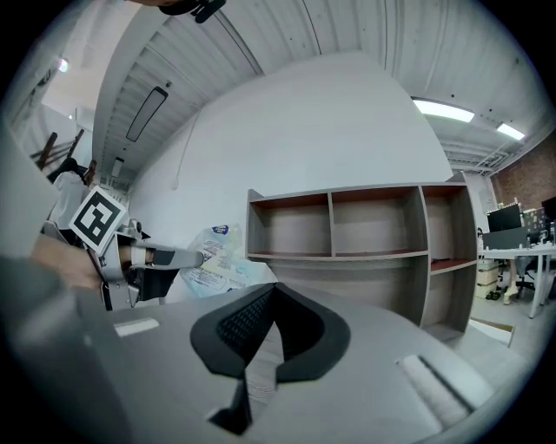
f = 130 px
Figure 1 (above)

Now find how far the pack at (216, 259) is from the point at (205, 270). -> ~1.0 in.
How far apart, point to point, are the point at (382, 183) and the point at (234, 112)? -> ~47.4 in.
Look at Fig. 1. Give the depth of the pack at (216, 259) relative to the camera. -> ~7.6 in.
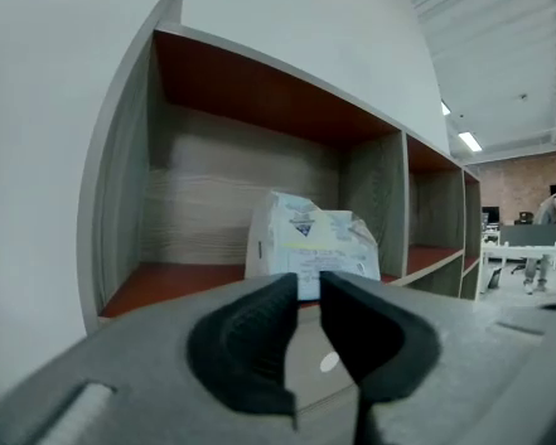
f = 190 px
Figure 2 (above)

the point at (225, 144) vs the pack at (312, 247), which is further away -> The point at (225, 144).
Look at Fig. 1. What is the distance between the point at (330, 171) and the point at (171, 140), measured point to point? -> ~88.5 in.
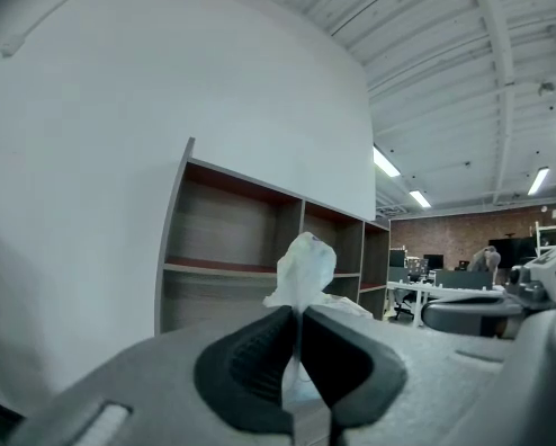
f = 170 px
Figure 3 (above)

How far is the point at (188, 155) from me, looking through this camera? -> ~12.5 in.
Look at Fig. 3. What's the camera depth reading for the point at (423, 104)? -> ~51.4 in.
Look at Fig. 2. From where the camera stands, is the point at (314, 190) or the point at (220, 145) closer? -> The point at (220, 145).
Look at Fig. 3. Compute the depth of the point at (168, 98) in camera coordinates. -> ~15.9 in.
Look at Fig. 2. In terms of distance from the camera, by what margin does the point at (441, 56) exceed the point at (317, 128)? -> ~31.8 in.
